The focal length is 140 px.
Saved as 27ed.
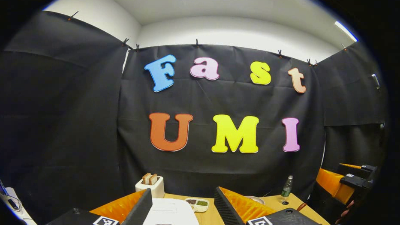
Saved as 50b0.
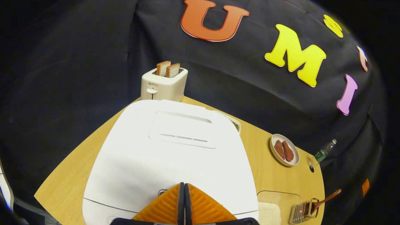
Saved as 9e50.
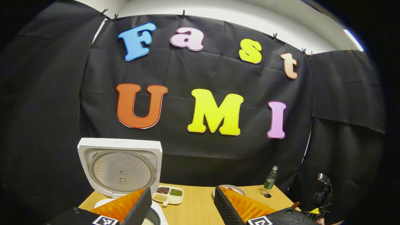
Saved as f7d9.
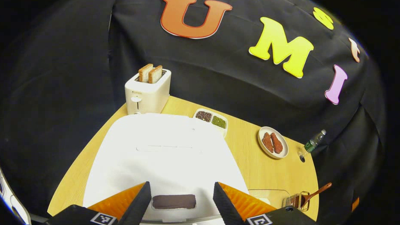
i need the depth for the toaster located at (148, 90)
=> 386 mm
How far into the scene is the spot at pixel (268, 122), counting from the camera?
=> 764 mm
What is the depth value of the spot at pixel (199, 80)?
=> 662 mm
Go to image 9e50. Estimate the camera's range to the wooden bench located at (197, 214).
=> 418 mm
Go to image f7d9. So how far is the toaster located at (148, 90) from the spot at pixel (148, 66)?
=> 140 mm
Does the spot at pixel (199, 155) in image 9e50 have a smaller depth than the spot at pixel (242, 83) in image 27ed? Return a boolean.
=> True
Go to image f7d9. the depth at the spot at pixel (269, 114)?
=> 731 mm
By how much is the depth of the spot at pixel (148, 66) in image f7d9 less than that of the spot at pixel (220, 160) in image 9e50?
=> 431 mm
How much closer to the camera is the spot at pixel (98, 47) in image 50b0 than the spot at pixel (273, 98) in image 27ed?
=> 486 mm
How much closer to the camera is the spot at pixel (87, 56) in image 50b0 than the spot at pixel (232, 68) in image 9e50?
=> 487 mm
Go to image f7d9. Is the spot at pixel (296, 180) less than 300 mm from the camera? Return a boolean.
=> False
